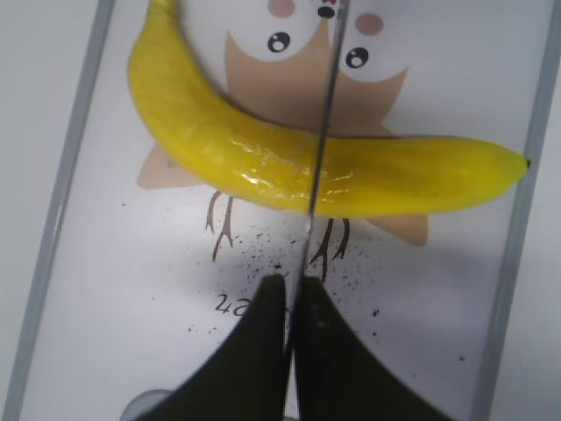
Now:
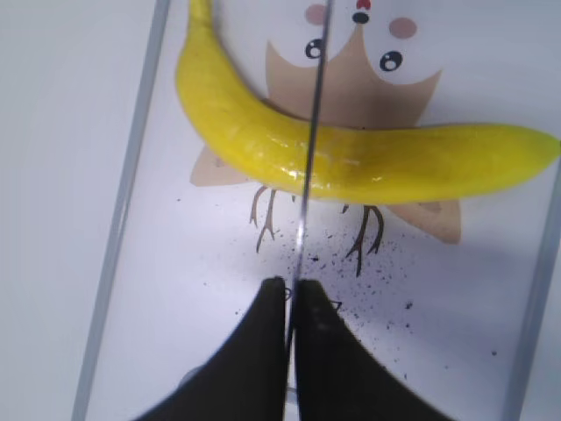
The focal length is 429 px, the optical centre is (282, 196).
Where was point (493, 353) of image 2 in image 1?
[460, 359]
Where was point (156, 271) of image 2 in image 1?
[98, 284]
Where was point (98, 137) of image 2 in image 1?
[28, 132]
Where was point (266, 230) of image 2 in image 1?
[224, 236]
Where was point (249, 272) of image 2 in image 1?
[204, 283]
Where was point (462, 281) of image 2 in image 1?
[428, 287]
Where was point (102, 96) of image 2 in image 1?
[33, 86]
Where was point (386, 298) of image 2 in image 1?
[352, 306]
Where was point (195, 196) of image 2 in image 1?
[143, 200]
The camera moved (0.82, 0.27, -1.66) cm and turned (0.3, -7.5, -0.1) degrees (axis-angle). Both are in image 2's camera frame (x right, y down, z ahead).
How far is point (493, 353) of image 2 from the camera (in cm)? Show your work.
Same point in image 1: (460, 359)
Lens distortion: small
With the camera's turn undone = (460, 359) rotated by (-0.3, 7.5, 0.1) degrees = (530, 373)
Disparity in x = 530 − 493 = 37 px
Pixels from centre = 530 − 282 = 248 px
Depth = (focal length × move right − pixels from centre × move ahead) / disparity = (429 × 0.82 − 248 × (-1.66)) / 37 = (351.78 − (-411.68)) / 37 = 763.46 / 37 = 20.6 cm
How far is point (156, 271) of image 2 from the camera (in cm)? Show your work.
Same point in image 1: (98, 284)
Lens distortion: small
With the camera's turn undone = (98, 284) rotated by (-0.3, 7.5, 0.1) degrees = (161, 282)
Disparity in y = 282 − 271 = 11 px
Pixels from centre = 282 − 196 = 86 px
Depth = (focal length × move down − pixels from centre × move ahead) / disparity = (429 × 0.27 − 86 × (-1.66)) / 11 = (115.83 − (-142.76)) / 11 = 258.59 / 11 = 23.5 cm
